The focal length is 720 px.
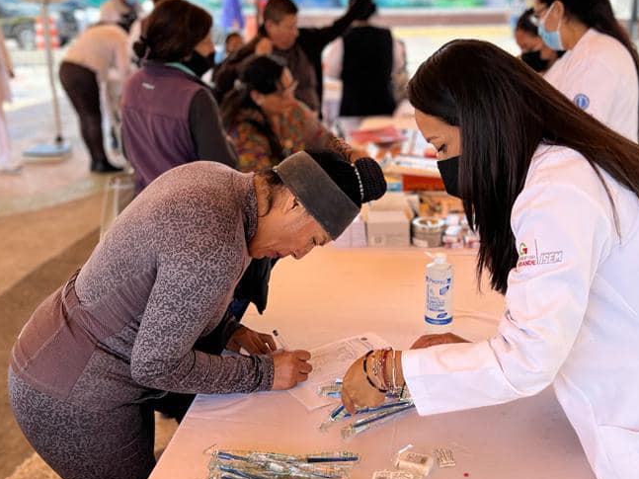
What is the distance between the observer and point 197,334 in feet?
4.46

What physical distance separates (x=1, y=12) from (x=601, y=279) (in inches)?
685

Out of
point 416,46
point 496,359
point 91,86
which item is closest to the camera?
point 496,359

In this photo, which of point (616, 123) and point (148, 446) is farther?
point (616, 123)

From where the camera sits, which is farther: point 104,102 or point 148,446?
point 104,102

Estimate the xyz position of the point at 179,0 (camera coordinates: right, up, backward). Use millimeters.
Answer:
(-541, 930, -2829)

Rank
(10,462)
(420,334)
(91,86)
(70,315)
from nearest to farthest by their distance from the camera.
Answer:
(70,315), (420,334), (10,462), (91,86)

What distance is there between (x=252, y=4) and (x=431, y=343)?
2053 centimetres

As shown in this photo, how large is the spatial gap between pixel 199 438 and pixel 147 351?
225mm

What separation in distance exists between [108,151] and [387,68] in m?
3.74

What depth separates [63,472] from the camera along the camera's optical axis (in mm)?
1588

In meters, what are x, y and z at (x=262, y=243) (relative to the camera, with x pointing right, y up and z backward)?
(-0.11, -0.01, -1.41)

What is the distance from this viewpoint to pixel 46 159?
6.77 m

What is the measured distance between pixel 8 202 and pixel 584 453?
16.6 feet

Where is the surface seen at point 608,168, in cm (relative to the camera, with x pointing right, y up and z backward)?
(47, 11, -112)

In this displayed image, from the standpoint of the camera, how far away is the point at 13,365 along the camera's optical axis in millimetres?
1551

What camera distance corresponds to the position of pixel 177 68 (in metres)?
2.69

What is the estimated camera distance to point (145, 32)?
2.71 m

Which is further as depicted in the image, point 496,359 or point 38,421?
point 38,421

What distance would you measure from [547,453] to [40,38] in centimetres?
1668

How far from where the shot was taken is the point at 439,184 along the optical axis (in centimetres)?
289

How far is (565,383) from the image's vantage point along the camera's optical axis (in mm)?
1292

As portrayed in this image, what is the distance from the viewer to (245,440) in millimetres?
1424
